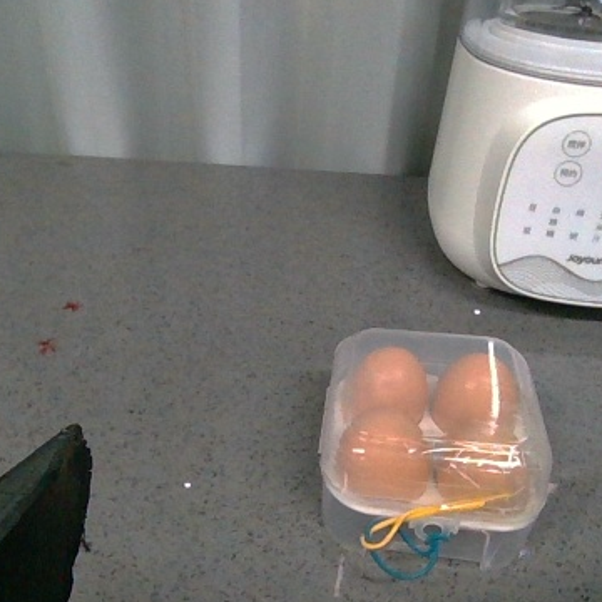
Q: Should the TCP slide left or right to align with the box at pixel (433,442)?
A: right
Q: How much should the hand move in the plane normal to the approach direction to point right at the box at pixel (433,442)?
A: right by 49 mm and down by 122 mm
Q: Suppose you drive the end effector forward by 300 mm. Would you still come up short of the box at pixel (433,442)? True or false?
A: false
